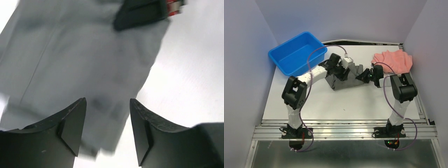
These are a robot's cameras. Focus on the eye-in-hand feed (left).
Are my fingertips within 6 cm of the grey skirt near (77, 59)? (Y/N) N.
